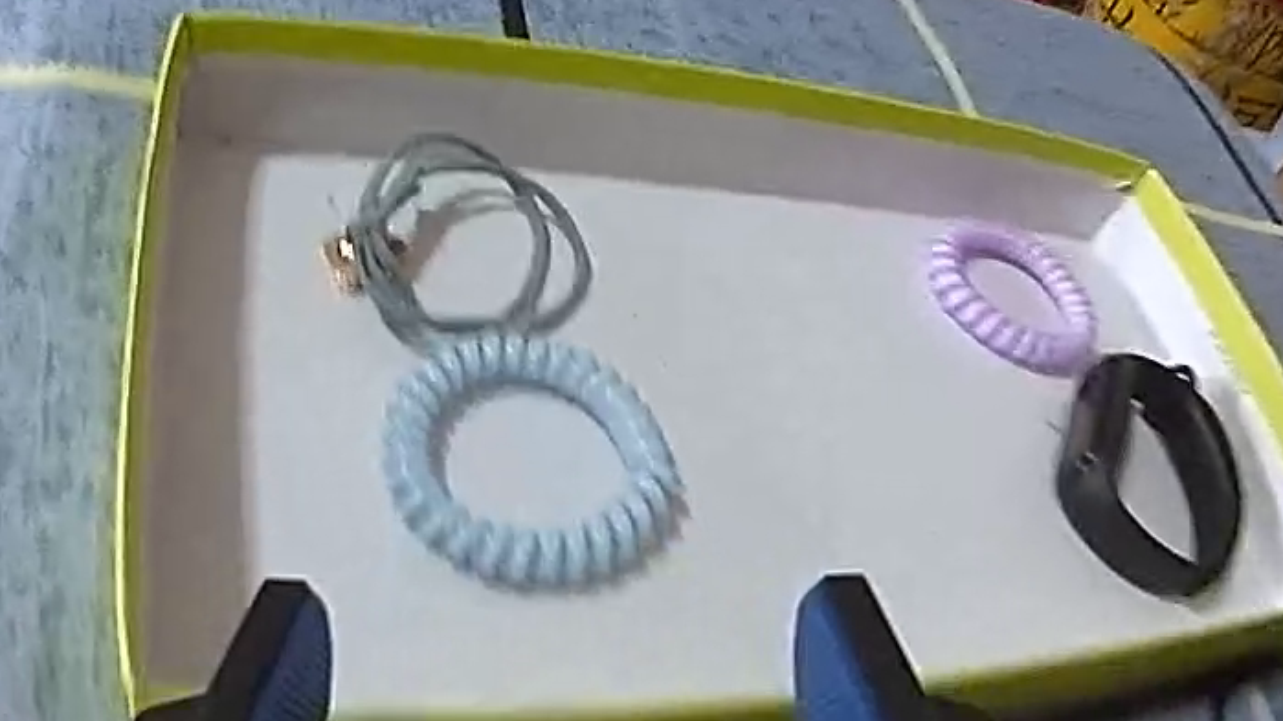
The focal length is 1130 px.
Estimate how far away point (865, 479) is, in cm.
23.2
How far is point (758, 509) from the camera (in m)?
0.219
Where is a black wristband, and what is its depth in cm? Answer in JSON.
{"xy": [1127, 388], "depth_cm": 25.2}
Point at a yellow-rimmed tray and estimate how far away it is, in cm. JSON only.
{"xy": [760, 222], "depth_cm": 27.8}
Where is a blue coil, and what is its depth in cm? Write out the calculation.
Position in the image: (485, 364)
Endpoints: (423, 363), (628, 568)
Apparent size = √((628 − 423)² + (568 − 363)²) = 290 px
Physical size ≈ 5.3 cm
Distance = focal length × physical size / apparent size = 1130 × 5.3 / 290 = 20.7 cm
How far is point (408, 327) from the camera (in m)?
0.222
